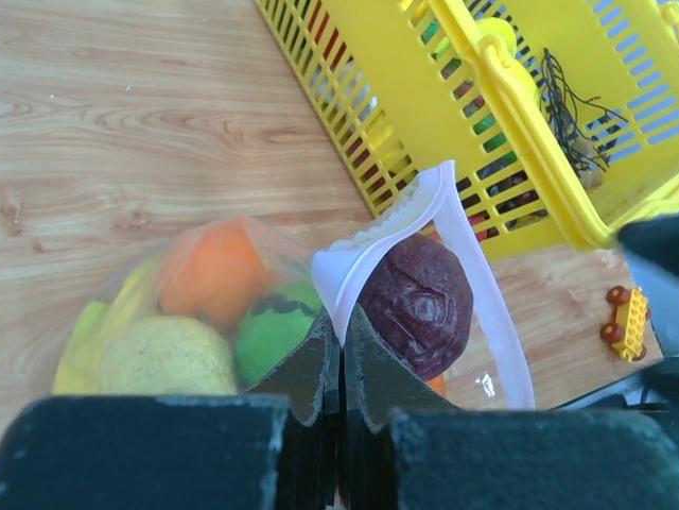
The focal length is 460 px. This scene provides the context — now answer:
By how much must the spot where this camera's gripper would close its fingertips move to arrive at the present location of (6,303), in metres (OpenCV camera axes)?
(-0.248, 0.017, 0.191)

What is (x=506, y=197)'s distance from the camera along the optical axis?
1.108 feet

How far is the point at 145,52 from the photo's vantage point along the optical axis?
1.487ft

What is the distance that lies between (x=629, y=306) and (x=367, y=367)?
0.67 meters

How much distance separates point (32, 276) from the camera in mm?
352

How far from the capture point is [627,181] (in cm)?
47.4

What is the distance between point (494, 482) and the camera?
0.03m

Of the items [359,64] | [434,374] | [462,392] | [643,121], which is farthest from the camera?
[643,121]

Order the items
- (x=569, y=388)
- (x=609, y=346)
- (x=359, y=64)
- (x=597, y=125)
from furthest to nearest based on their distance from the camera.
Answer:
(x=609, y=346)
(x=569, y=388)
(x=597, y=125)
(x=359, y=64)

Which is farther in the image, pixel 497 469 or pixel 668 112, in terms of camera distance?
pixel 668 112

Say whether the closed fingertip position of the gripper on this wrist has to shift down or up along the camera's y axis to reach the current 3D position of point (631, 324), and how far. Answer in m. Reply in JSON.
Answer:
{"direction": "down", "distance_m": 0.076}

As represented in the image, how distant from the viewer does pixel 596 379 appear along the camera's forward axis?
593 millimetres

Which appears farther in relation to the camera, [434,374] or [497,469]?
[434,374]

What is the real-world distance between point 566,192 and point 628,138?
30.8cm

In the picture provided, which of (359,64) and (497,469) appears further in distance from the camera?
(359,64)

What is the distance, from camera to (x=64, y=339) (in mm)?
349

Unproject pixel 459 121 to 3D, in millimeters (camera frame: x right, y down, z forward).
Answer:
(91, -101, 347)

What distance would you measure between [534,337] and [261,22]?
498mm

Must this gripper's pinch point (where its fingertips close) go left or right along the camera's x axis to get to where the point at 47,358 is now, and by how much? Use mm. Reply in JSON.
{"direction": "left", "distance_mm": 218}

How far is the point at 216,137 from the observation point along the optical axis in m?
0.46

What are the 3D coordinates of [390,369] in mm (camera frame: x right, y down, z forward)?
(10, 23, 93)

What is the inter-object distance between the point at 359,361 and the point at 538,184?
25.1 centimetres

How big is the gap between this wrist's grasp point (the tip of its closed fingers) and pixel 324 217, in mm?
341

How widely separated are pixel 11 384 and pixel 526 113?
398mm

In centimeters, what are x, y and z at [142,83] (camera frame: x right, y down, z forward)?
(-18.9, -16.4, 44.2)

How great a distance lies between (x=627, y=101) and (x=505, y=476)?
593 millimetres

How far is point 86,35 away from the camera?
431mm
